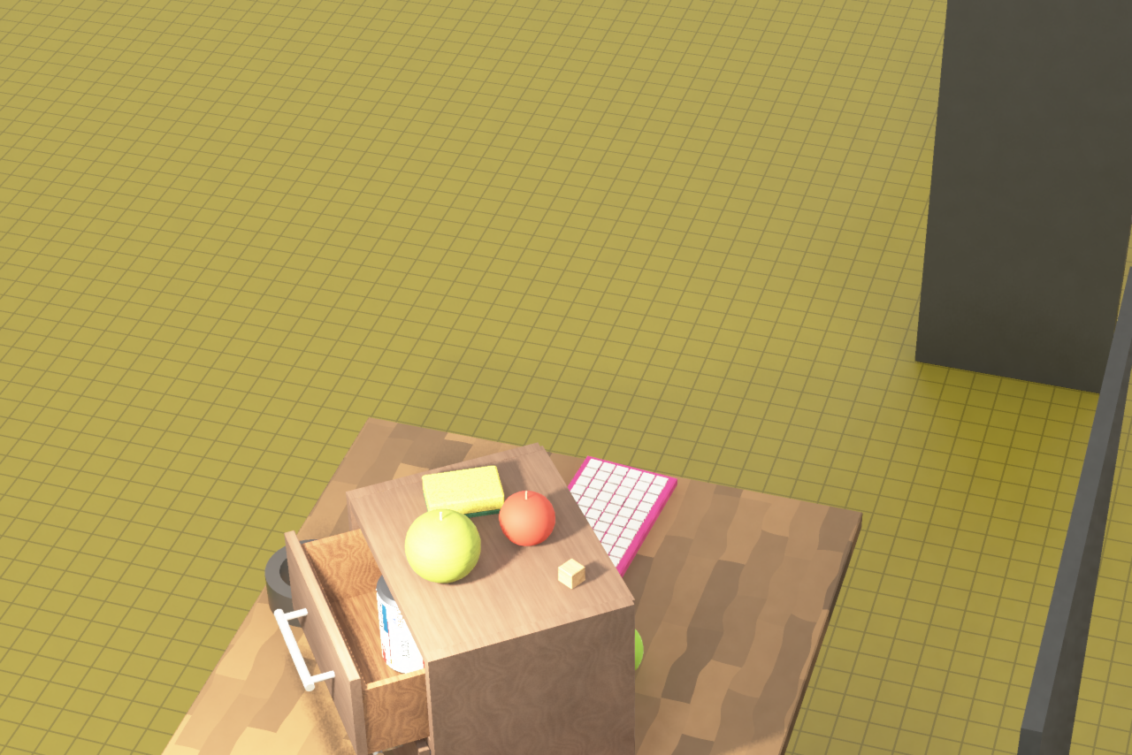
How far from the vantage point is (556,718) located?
2.655 m

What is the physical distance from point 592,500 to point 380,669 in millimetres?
528

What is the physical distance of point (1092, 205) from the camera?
411.7 cm

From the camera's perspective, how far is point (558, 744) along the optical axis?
2681 mm

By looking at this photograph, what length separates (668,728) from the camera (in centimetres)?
284.3

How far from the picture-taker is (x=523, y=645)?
8.428ft

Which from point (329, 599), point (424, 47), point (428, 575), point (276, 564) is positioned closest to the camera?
point (428, 575)

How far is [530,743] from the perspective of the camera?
266.3cm

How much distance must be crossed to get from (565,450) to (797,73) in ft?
4.559

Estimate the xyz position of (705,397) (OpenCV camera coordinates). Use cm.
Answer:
(25.5, 3.6, 436.5)

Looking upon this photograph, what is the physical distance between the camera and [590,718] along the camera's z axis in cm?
267.5

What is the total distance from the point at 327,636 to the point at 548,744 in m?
0.283

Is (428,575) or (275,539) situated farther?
(275,539)

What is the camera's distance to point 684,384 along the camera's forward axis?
173.10 inches

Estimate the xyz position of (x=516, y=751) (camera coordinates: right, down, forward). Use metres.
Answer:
(-0.055, 0.417, 2.662)

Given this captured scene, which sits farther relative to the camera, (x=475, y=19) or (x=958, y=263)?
(x=475, y=19)

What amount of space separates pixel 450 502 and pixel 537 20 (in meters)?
2.941
